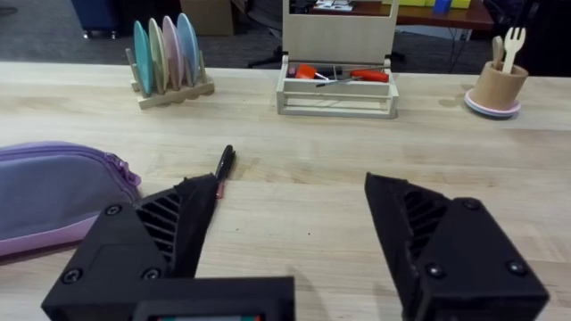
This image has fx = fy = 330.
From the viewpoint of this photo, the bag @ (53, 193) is 0.307 metres away.
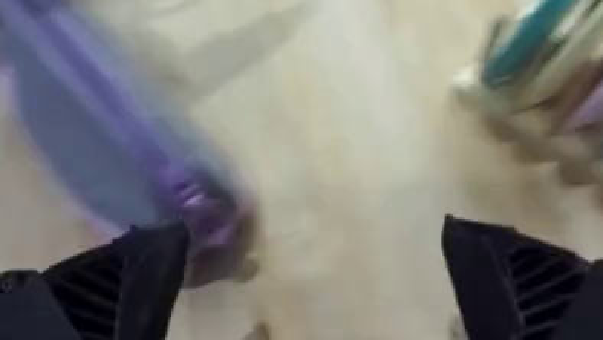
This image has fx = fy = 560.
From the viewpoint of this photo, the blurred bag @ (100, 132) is 0.261 metres away.
